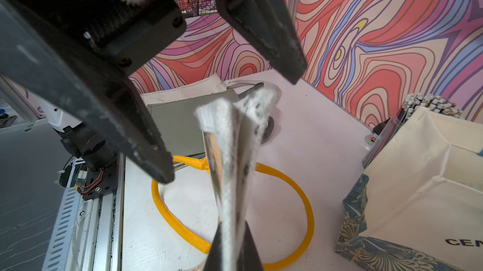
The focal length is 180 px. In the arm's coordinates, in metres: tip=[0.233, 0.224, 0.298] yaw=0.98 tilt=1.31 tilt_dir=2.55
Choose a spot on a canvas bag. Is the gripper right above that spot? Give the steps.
Canvas bag: at (421, 229)
Going straight down, the gripper lands at: (236, 231)
Offset right in the picture ≈ 0.229 m
Offset up in the picture ≈ 0.054 m
Picture right, in the arm's axes = (cos(yaw), sin(yaw)) = (cos(0.98), sin(0.98)) = (0.557, 0.830)
Picture up, in the arm's axes = (-sin(yaw), cos(yaw)) = (-0.830, 0.557)
Move = offset right × picture right + offset up × picture up = 0.229 × (0.557, 0.830) + 0.054 × (-0.830, 0.557) = (0.083, 0.220) m
Goal = tip + move = (0.233, 0.224) + (0.083, 0.220) = (0.316, 0.444) m
Distance to move = √(0.083² + 0.220²) = 0.235 m
Lined up (within 0.02 m)? 0.235 ≥ 0.02, so no
